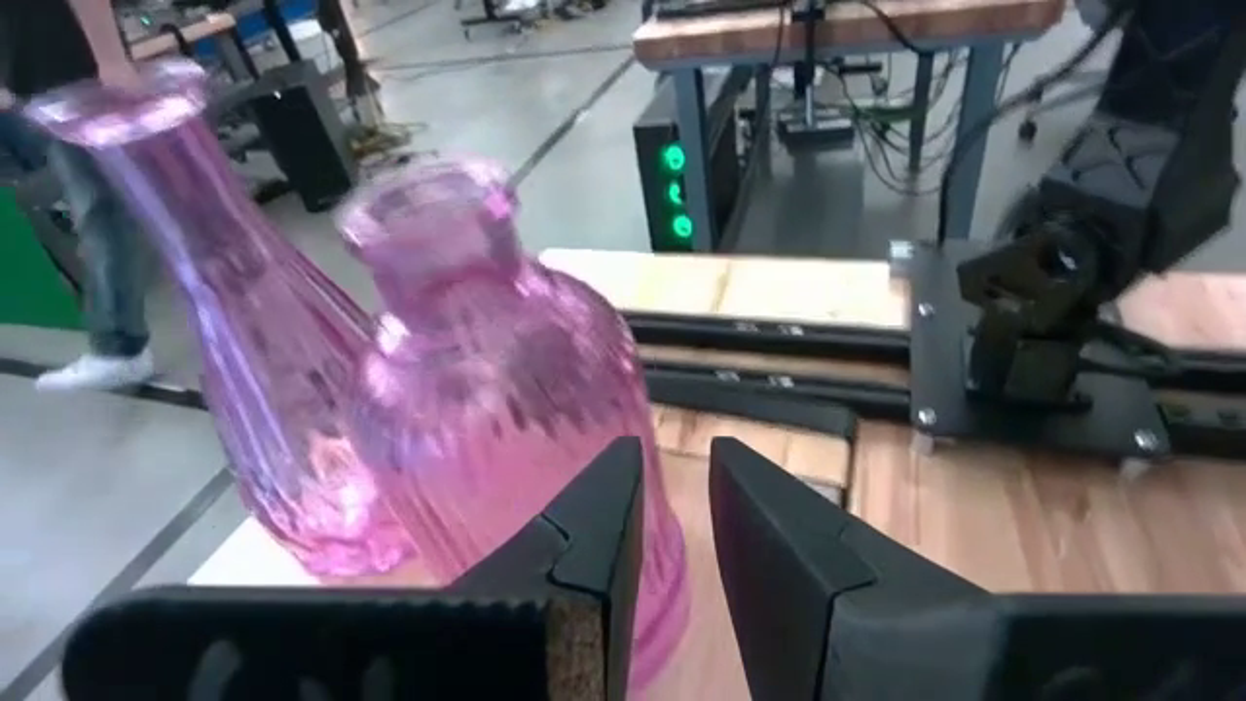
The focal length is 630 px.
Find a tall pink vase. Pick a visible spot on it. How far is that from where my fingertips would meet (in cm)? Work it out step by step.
Where the fingertips would meet: pixel (685, 466), depth ~ 11.0 cm
Tall pink vase: pixel (279, 322), depth ~ 16.4 cm
Forward = object depth - fingertip depth = 16.4 - 11.0 = 5.4 cm
Right of the fingertips ~ -10.1 cm
Down from the fingertips ~ -2.8 cm
Distance = sqrt(forward**2 + right**2 + down**2) = sqrt(5.4**2 + (-10.1)**2 + (-2.8)**2) = 11.8 cm
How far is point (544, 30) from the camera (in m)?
5.08
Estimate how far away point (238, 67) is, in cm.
308.9
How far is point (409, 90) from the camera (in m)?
4.45
